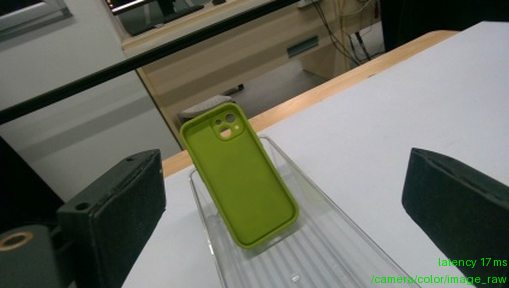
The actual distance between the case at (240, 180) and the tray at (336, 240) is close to 11.4 cm.
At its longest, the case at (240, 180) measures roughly 15.5 cm.
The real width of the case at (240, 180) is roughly 7.5 cm.
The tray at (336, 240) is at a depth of 25.2 cm.
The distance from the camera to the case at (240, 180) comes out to 28.6 cm.
